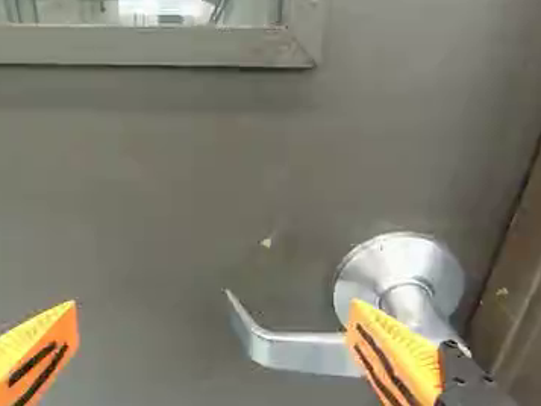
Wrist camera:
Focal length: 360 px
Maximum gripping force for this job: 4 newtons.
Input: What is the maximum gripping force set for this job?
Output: 4 newtons
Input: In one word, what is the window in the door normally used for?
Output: Viewing
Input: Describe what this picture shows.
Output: A gripper with orange fingers is held in front of a dark grey door that has a silver lever handle and a window above it.
Input: Quick one: depth of the metal lever handle at [300, 353] (metres)?
Output: 0.202 metres
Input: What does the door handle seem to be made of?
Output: It seems to be made of metal.
